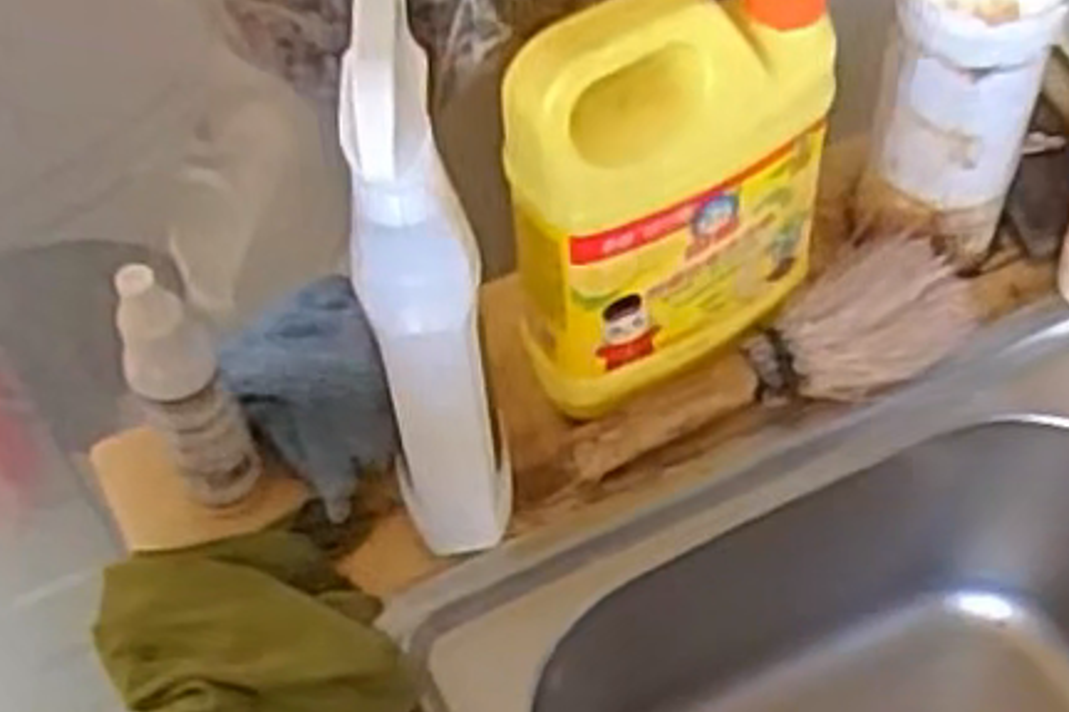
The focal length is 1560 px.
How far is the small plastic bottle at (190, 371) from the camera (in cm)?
67.3
